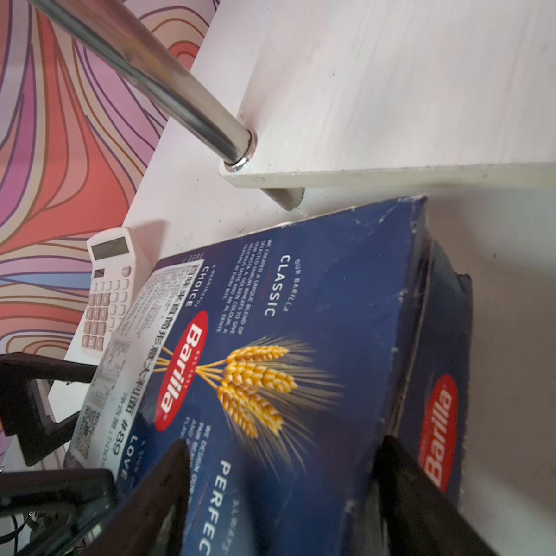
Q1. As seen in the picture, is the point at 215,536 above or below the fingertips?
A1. Below.

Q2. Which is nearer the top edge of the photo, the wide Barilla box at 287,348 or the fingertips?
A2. The wide Barilla box at 287,348.

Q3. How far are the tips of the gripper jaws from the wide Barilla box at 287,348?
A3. 34 millimetres.

